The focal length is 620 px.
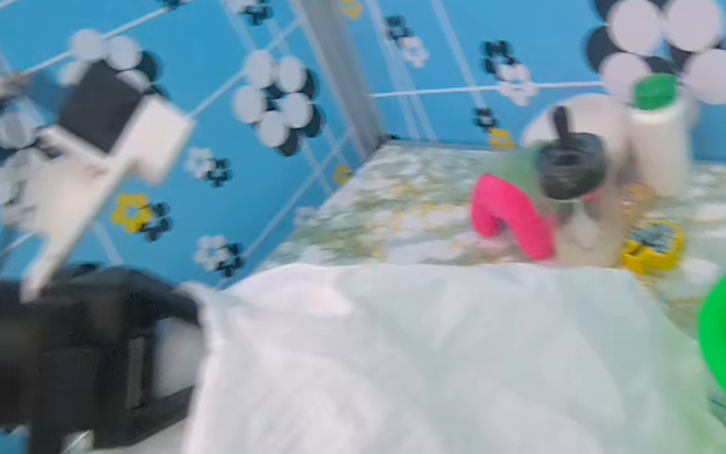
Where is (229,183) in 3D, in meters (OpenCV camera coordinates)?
(-0.178, -0.054, 0.861)

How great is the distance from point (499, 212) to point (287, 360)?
0.370 meters

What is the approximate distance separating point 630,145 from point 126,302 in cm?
48.5

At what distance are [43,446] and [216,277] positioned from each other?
0.621 meters

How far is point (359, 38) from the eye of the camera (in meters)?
0.852

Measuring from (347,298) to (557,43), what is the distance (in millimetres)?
481

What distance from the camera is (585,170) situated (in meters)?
0.528

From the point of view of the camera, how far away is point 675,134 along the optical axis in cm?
57.4

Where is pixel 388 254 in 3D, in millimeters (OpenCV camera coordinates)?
(34, 31, 711)

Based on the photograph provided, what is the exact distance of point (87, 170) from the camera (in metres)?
0.262

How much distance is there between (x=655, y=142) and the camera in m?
0.575

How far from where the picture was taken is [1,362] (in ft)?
0.776

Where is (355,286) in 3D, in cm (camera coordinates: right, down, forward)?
(-0.2, 2.8, 30.8)

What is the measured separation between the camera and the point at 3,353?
237 millimetres

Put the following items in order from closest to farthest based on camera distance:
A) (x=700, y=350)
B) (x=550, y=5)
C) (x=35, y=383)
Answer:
(x=35, y=383), (x=700, y=350), (x=550, y=5)

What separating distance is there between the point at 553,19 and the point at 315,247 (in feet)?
1.219

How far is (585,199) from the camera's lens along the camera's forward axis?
53.9 cm

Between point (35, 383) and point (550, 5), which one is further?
point (550, 5)

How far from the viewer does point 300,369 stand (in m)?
0.254

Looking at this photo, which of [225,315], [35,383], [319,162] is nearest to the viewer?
[35,383]

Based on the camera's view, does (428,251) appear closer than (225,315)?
No

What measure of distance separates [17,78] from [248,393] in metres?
0.564

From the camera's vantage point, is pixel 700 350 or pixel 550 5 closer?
pixel 700 350
